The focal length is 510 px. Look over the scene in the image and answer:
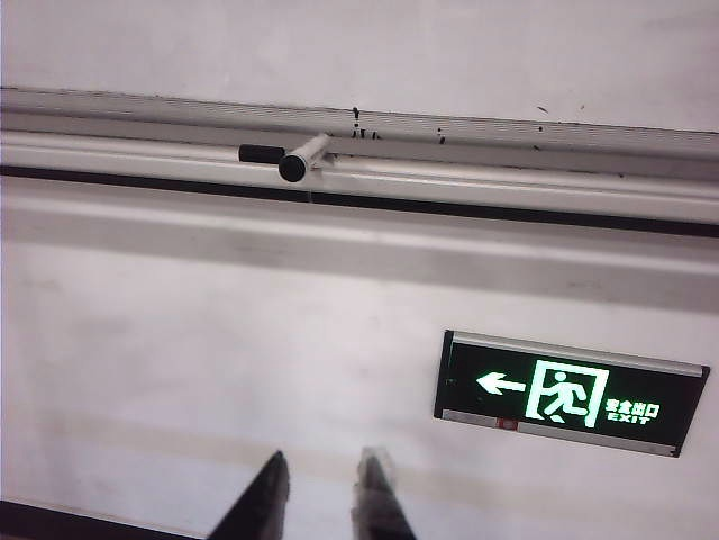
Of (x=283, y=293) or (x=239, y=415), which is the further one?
(x=239, y=415)

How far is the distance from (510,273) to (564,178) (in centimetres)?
8.6

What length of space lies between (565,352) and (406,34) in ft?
0.922

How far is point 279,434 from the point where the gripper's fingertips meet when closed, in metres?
0.449

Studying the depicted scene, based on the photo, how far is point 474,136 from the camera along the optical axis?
1.224 ft

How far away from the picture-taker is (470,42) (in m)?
0.352

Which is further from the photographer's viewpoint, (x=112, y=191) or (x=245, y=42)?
(x=112, y=191)

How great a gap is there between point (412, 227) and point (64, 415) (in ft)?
1.451

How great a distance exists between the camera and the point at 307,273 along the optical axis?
1.436ft

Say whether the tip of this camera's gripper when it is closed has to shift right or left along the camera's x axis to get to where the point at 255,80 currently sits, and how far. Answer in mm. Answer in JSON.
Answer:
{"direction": "left", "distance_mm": 74}

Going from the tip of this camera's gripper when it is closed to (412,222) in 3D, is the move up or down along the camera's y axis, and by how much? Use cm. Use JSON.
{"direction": "up", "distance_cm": 7.4}

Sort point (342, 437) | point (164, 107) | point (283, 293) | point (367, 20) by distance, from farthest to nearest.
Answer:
point (342, 437)
point (283, 293)
point (164, 107)
point (367, 20)

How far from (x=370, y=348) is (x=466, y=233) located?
5.41 inches

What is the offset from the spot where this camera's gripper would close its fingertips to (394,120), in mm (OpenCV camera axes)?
(30, -147, 285)

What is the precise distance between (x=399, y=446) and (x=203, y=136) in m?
0.335

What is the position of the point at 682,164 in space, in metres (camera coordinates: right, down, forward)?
(0.222, -0.072, 0.360)

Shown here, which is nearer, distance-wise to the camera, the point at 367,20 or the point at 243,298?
the point at 367,20

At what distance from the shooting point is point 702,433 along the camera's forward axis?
1.452 feet

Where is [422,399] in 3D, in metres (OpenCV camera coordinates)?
(0.053, 0.122, 0.474)

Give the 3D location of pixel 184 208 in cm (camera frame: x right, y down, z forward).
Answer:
(-15.2, -5.0, 42.9)

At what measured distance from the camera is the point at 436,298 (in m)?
0.429

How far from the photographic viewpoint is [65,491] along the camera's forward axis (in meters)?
0.614

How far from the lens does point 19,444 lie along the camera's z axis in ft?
1.953

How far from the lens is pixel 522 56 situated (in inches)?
13.77

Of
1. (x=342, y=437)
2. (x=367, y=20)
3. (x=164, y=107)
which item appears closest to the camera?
(x=367, y=20)

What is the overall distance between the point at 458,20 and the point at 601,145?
13.2cm

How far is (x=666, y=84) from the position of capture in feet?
1.124
